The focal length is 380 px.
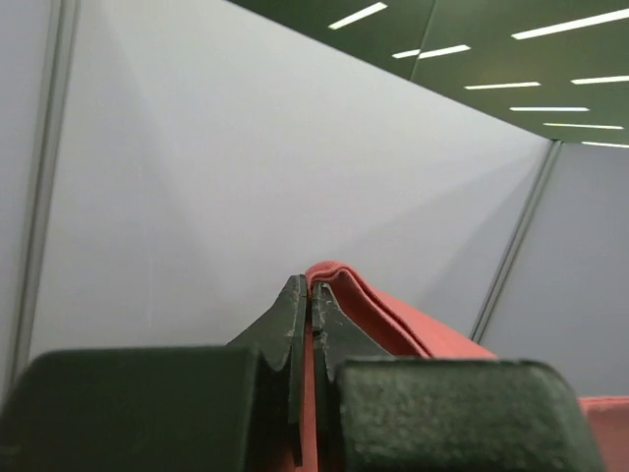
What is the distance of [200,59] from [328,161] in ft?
1.108

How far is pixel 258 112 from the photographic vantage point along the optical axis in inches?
31.36

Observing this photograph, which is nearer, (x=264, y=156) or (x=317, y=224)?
(x=264, y=156)

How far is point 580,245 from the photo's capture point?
0.987 metres

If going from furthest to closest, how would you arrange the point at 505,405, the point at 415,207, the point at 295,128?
the point at 415,207
the point at 295,128
the point at 505,405

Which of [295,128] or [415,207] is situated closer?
[295,128]

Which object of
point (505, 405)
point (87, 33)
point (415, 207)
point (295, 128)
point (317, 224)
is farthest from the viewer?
point (415, 207)

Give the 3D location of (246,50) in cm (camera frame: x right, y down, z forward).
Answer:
(-13.8, -37.3, 75.2)

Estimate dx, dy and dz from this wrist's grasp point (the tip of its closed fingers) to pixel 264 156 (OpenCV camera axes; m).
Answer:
(-0.109, -0.198, 0.681)

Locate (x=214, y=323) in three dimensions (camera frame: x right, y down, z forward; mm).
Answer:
(-243, 200, 917)

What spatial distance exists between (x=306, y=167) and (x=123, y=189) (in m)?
0.383

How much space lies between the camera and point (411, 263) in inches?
41.39

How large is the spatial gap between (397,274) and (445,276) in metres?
0.165

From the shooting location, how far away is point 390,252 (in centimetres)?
101.8

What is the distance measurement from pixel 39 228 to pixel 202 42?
1.538ft

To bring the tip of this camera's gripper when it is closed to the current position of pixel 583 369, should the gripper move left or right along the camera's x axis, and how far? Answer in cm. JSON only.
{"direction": "right", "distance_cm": 2.6}

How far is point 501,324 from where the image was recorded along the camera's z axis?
115.4 centimetres

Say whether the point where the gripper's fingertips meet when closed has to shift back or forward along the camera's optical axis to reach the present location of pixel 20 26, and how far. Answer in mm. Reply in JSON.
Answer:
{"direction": "forward", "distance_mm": 400}

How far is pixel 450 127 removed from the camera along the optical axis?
0.956m

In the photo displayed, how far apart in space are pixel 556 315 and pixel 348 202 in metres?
0.640

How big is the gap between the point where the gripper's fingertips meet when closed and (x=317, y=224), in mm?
774

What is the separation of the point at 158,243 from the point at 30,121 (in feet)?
1.011

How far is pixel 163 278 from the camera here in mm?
841

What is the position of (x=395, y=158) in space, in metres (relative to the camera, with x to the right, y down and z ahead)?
(0.194, -0.197, 0.934)

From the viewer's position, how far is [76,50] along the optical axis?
665mm

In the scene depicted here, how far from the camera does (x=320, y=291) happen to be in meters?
0.128

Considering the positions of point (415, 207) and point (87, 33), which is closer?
point (87, 33)
